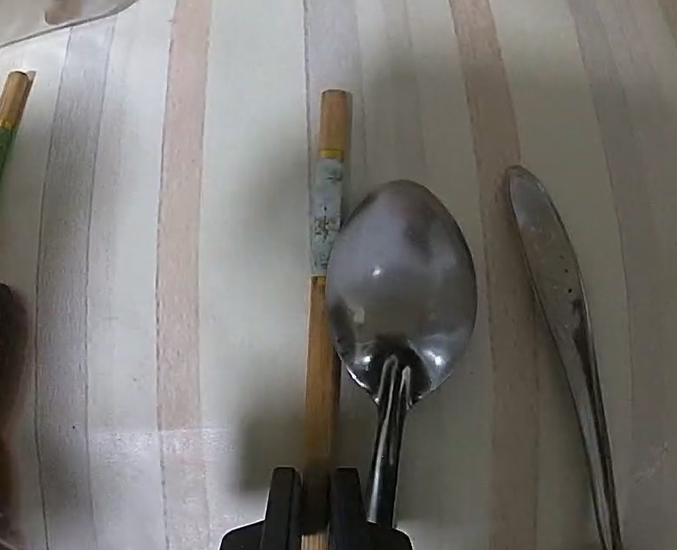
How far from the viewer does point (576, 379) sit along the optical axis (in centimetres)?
12.5

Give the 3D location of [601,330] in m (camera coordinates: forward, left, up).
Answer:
(0.128, -0.070, -0.013)

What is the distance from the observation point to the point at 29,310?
0.130m

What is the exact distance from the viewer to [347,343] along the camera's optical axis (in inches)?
4.70

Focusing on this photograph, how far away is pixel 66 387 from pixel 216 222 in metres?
0.060

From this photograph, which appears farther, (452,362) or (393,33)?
(393,33)

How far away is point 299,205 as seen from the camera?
0.440 ft

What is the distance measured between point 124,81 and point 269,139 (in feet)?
0.165

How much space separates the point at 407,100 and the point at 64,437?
0.130 meters

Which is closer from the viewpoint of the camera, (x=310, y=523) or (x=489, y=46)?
(x=310, y=523)

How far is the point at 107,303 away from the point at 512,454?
111 mm

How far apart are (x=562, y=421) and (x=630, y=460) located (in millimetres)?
25

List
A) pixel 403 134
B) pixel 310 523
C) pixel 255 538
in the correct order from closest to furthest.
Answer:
pixel 255 538
pixel 310 523
pixel 403 134

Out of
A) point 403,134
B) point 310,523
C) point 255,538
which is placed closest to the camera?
point 255,538

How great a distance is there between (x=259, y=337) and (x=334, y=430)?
2.9 cm

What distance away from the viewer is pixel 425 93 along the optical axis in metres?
0.140

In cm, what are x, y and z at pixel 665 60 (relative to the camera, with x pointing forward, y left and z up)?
(14.3, -10.9, 7.6)

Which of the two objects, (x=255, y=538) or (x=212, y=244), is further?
(x=212, y=244)

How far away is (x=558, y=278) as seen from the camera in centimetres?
12.9

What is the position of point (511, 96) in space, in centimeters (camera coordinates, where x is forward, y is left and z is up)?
(14.0, -4.9, 5.2)

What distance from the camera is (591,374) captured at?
0.125 m

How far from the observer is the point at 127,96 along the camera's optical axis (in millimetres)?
141

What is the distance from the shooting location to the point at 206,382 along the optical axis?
127mm
